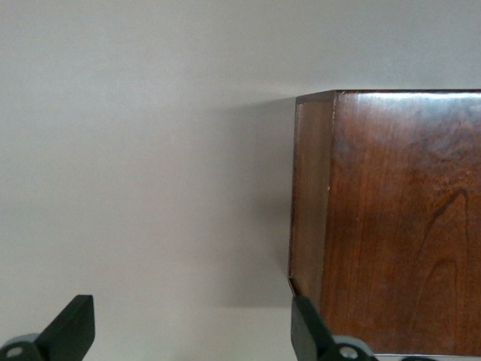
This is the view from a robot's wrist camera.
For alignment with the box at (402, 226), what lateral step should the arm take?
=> 24.1cm to the right.
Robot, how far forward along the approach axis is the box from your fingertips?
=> Looks like 24.6cm.
